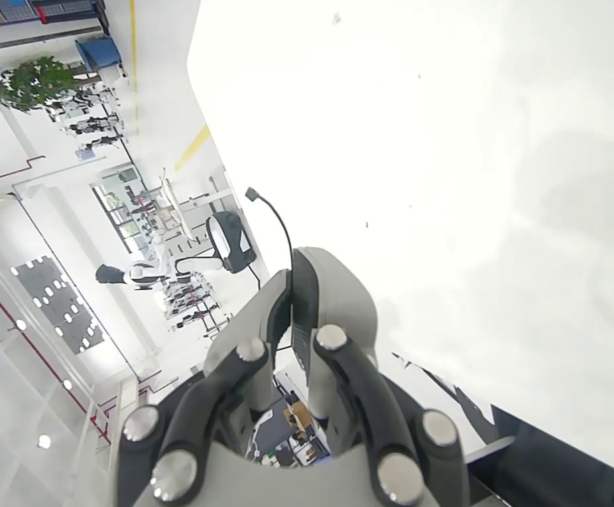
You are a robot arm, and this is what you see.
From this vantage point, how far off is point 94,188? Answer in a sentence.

Point 94,188 is at a depth of 5.50m.

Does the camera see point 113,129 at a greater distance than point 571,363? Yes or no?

yes

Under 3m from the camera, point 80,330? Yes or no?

no

